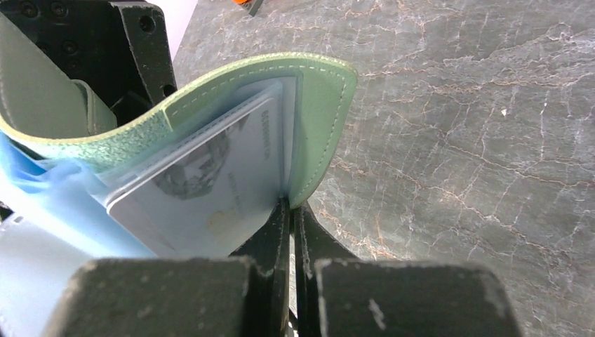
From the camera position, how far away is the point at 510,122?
0.188m

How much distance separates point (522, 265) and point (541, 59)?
124 mm

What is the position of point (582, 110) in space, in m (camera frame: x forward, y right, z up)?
(0.165, 0.157, 0.032)

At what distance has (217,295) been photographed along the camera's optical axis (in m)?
0.032

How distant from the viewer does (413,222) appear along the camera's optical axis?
0.711 ft

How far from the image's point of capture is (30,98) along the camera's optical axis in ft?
0.293

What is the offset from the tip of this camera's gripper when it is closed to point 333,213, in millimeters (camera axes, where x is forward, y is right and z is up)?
(118, 35, -22)

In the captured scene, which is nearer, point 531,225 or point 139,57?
point 139,57

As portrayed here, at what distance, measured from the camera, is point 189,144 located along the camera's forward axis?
0.085 metres

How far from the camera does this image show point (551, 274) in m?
0.160

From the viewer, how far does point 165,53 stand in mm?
150

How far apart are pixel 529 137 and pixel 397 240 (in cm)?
10.5

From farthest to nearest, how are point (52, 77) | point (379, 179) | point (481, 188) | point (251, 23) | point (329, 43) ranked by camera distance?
1. point (251, 23)
2. point (329, 43)
3. point (379, 179)
4. point (481, 188)
5. point (52, 77)

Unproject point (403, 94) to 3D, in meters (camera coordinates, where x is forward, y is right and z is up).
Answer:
(0.244, 0.087, 0.061)

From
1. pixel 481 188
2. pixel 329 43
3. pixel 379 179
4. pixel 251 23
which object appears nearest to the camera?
pixel 481 188

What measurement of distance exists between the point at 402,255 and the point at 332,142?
140mm

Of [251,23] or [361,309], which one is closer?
[361,309]

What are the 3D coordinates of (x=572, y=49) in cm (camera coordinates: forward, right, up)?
(17.4, 16.0, 6.9)

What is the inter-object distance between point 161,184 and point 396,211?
7.24 inches

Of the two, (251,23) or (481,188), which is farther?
(251,23)

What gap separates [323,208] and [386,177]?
0.066 metres

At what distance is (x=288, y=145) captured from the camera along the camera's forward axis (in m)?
0.116

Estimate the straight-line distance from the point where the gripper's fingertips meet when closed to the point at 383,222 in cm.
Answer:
11.1

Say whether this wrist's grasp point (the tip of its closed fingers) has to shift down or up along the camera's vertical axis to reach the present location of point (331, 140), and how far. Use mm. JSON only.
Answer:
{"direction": "up", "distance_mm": 28}

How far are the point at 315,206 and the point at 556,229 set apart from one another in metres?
0.172

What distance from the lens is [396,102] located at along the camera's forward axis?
0.247 m

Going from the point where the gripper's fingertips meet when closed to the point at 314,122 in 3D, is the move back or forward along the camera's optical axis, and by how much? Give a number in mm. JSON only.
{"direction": "back", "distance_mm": 38}
